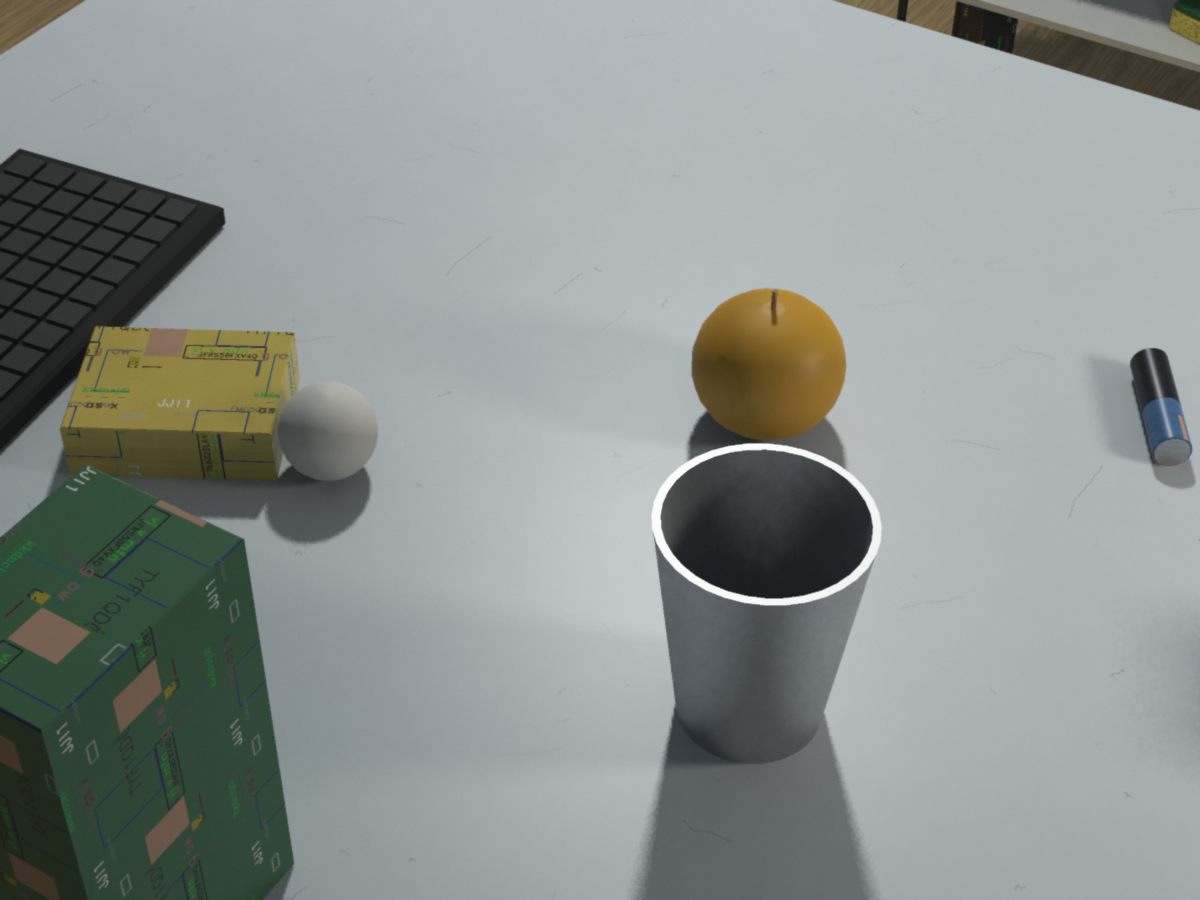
pixel <220, 331> vs the cup near <765, 549> closest: the cup near <765, 549>
point-to-point distance the cup near <765, 549>–the box near <181, 403>: 11.2 in
camera depth of pixel <344, 53>: 46.9 in
distance from camera to the battery near <1160, 407>: 36.9 in
depth reading for the ball near <328, 431>: 35.0 in
more distant of pixel <837, 609> / the box near <181, 403>: the box near <181, 403>
pixel <703, 346> z-depth: 36.2 in
